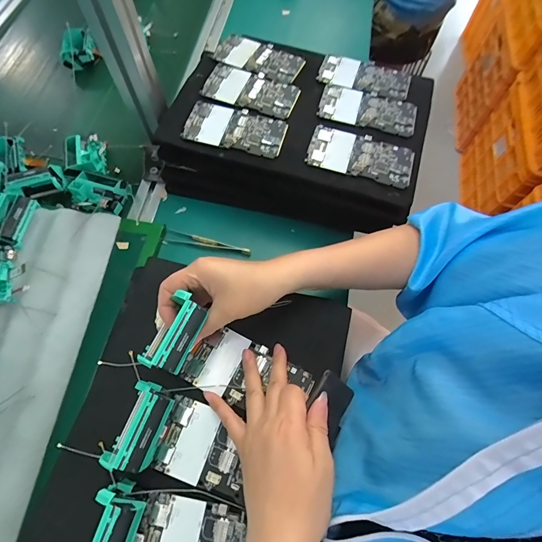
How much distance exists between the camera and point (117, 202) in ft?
1.60

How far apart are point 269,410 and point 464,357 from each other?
0.16m

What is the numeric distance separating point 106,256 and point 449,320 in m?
0.41

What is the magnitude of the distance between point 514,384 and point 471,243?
0.14 meters

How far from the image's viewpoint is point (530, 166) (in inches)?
35.19

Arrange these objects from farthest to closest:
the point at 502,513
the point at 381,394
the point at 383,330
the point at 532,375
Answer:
the point at 383,330, the point at 381,394, the point at 532,375, the point at 502,513

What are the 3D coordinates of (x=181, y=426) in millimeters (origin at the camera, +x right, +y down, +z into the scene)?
(-87, 151, 325)

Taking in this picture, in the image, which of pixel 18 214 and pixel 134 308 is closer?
pixel 134 308

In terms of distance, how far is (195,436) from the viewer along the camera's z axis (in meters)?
0.32

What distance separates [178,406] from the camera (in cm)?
33.1

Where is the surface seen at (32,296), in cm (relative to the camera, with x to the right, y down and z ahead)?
(-29.7, 3.2, 41.8)

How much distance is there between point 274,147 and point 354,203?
0.403ft

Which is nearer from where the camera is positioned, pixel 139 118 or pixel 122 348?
pixel 122 348

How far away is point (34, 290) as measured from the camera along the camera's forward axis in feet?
1.38

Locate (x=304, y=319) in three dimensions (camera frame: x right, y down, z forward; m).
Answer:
(0.040, 0.057, 0.394)

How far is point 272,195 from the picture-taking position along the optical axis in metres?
0.46

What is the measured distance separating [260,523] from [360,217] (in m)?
0.35

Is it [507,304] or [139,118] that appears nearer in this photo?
[507,304]

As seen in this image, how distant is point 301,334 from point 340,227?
176mm

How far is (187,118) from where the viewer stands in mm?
439

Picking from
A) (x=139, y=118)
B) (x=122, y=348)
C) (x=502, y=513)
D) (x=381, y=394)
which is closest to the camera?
(x=502, y=513)

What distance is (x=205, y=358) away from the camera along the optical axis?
0.35 meters

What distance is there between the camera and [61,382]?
0.38 metres
